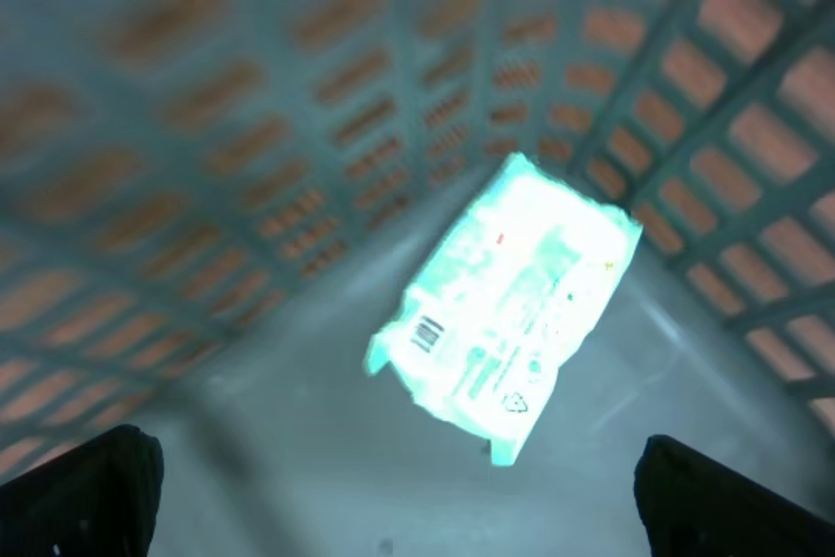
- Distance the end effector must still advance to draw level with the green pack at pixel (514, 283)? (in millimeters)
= 132
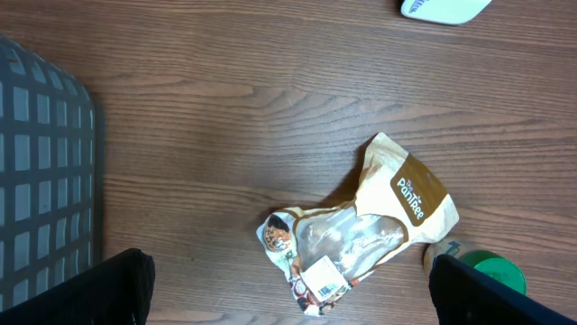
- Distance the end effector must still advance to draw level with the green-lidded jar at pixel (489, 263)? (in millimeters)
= 150
